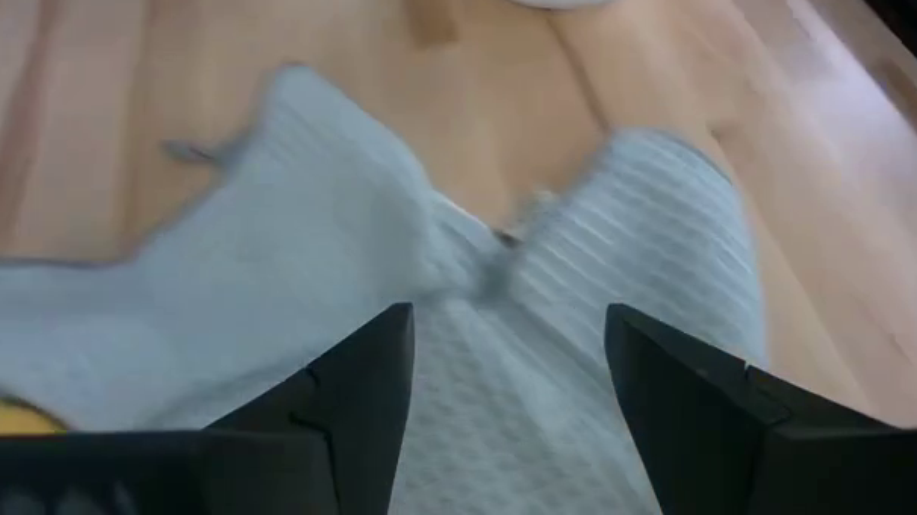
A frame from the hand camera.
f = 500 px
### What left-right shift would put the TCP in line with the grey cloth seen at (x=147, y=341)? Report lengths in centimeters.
Left by 13 cm

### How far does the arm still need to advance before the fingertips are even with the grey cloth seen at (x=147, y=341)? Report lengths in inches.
2 in

